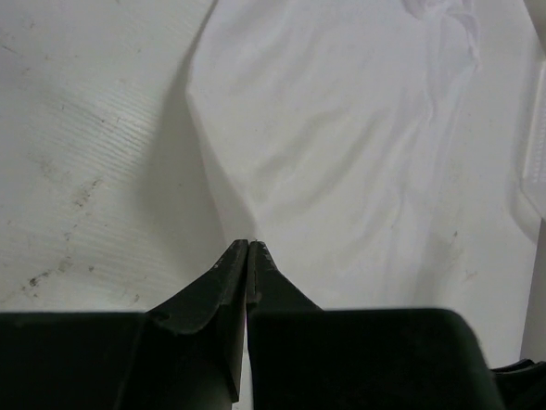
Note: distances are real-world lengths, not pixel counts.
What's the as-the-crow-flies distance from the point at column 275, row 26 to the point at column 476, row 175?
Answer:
38.6 cm.
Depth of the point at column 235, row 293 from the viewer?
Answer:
9.4 cm.
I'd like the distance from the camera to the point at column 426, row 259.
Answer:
43.1 cm.
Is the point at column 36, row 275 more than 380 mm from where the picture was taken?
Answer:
No.
